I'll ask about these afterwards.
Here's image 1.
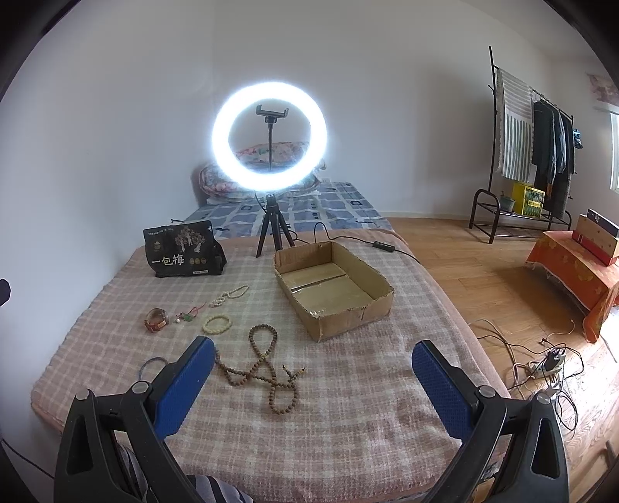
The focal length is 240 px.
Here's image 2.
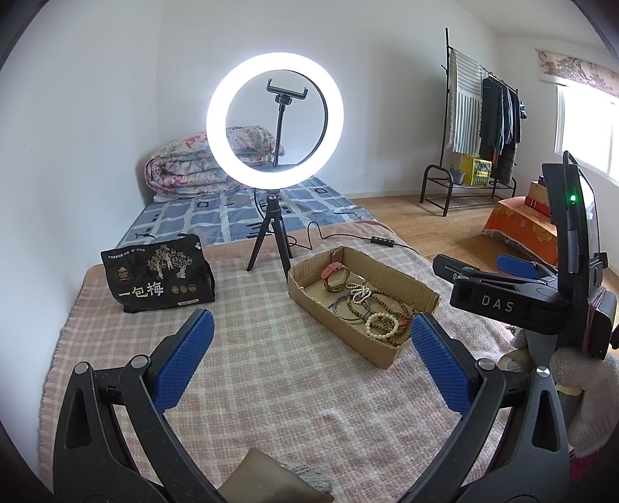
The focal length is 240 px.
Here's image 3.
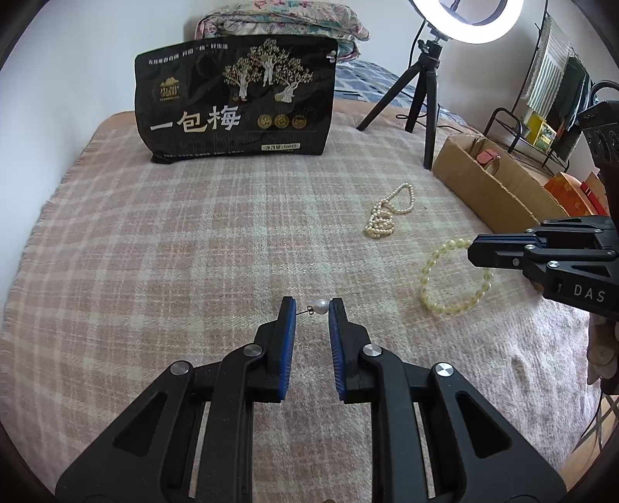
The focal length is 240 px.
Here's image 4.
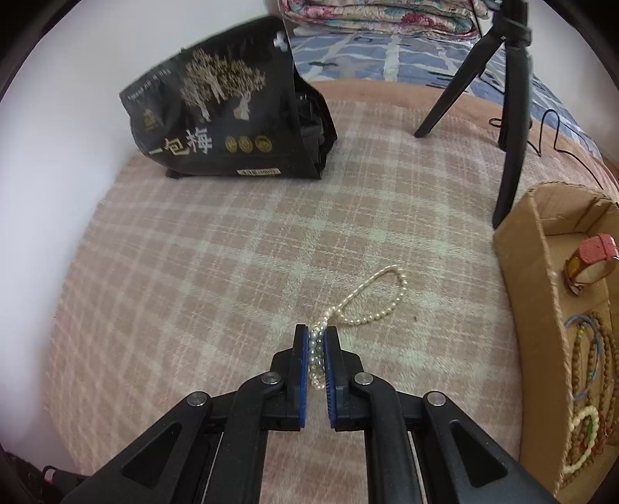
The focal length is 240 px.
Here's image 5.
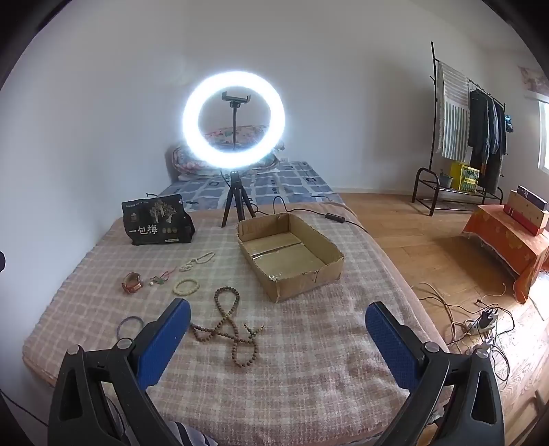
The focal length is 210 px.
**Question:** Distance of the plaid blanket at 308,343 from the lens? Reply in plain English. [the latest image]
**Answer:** From where the picture was taken, the plaid blanket at 308,343 is about 0.320 m away.

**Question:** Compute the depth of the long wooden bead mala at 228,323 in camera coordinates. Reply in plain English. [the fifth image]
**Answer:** The picture puts the long wooden bead mala at 228,323 at a depth of 0.362 m.

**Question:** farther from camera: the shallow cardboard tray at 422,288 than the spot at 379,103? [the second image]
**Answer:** no

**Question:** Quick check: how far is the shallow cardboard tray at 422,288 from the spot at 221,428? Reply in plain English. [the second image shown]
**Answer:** The shallow cardboard tray at 422,288 and the spot at 221,428 sit about 0.421 m from each other.

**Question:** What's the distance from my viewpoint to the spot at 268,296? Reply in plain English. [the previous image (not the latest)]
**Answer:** The camera is separated from the spot at 268,296 by 0.171 m.

